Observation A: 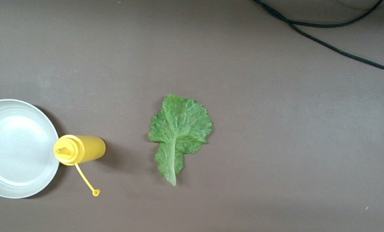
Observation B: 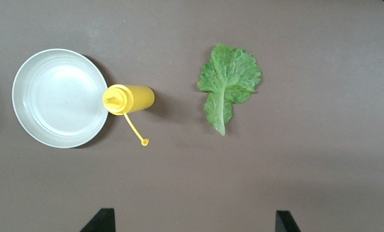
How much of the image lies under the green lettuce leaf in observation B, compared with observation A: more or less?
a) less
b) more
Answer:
b)
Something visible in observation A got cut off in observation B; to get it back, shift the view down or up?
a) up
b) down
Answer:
a)
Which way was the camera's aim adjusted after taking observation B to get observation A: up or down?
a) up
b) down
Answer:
a)
